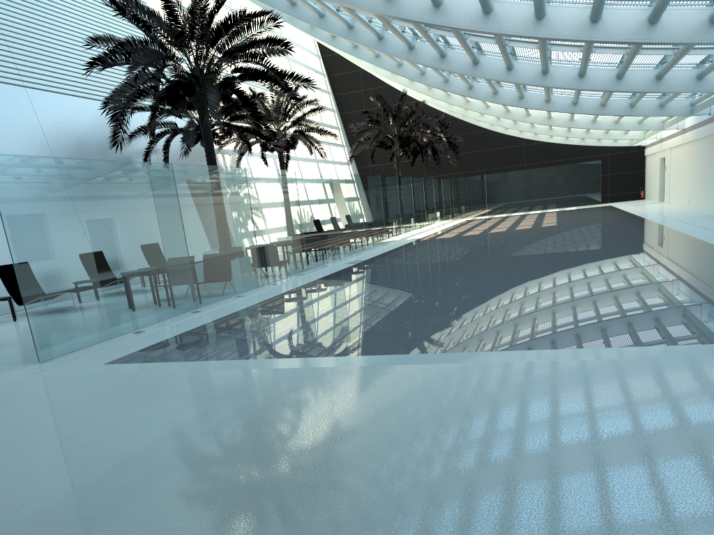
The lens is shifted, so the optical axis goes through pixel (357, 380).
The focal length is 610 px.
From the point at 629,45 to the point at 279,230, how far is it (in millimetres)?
9222

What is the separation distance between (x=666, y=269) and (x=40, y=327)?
9674mm

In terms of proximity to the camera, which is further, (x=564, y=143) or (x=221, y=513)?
(x=564, y=143)

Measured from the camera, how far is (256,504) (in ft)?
11.1

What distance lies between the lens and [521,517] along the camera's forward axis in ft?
9.64

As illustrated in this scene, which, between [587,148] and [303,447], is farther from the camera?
[587,148]

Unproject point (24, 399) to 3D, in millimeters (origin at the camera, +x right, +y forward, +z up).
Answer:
(-3444, 6288, -197)

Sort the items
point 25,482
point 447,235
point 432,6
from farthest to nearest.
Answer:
point 447,235, point 432,6, point 25,482

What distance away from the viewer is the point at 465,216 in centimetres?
4085

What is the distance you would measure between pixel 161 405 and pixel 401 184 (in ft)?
78.2

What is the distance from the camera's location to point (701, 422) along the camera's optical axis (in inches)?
150

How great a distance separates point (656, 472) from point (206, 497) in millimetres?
2500

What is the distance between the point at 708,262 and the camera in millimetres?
10462

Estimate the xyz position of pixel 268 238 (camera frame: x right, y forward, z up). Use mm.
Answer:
(-2111, 14546, 3399)

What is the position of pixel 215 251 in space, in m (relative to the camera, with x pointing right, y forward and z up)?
(-2.86, 12.25, 2.60)

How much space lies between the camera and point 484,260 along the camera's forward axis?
1476 cm

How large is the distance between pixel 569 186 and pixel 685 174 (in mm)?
12542

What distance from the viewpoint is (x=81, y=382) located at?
6766mm

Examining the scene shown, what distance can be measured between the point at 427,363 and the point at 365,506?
296 centimetres

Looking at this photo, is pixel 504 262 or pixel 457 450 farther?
pixel 504 262

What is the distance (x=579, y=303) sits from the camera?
8194mm

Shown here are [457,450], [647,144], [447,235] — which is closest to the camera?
[457,450]

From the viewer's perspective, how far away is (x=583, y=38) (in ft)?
35.8
